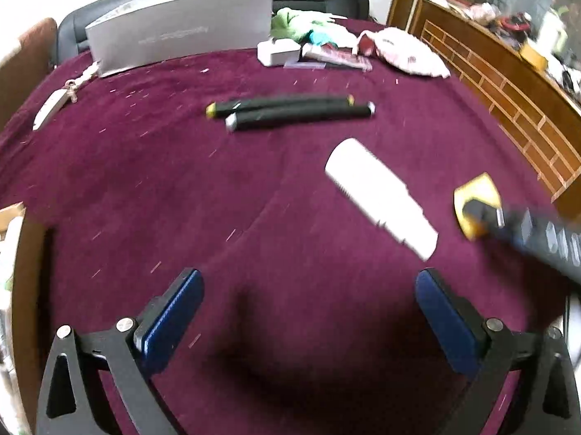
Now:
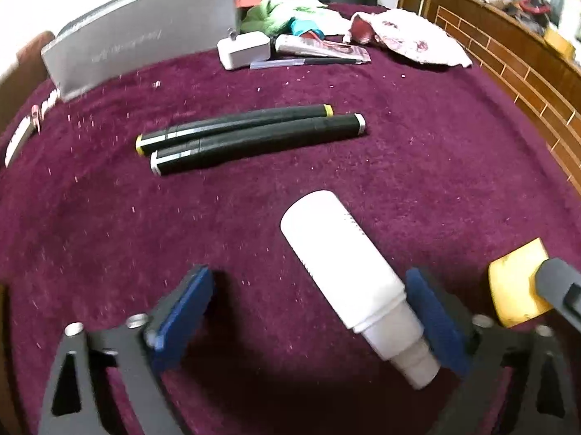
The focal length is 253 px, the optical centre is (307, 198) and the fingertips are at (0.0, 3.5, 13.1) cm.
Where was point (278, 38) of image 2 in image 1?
[305, 46]
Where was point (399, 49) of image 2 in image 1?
[394, 62]
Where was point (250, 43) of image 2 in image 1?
[286, 48]
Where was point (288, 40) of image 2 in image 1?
[312, 49]
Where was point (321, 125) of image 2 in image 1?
[345, 107]
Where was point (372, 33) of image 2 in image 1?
[374, 47]
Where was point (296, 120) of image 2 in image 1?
[329, 103]
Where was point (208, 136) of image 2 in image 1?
[272, 107]
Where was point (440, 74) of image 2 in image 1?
[425, 82]
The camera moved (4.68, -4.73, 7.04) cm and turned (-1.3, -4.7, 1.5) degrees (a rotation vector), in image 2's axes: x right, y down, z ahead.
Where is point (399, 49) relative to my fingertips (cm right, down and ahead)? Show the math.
Match in image 1: (394, 62)
Lens distortion: too large to triangulate
Estimated depth ≈ 23.0 cm
Right of the camera ≈ 10.1 cm
Down from the camera ≈ -16.5 cm
Offset = (right, down, depth) − fingertips = (10.1, -16.5, 23.0) − (0.0, 3.5, 13.1) = (10.1, -20.0, 9.9) cm
Between the fingers? no
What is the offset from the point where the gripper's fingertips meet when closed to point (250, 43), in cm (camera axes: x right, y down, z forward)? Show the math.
Match in image 1: (286, 48)
Lens distortion: too large to triangulate
Estimated depth ≈ 21.2 cm
Right of the camera ≈ -5.7 cm
Down from the camera ≈ -15.4 cm
Offset = (right, down, depth) − fingertips = (-5.7, -15.4, 21.2) − (0.0, 3.5, 13.1) = (-5.7, -18.9, 8.1) cm
Between the fingers? no
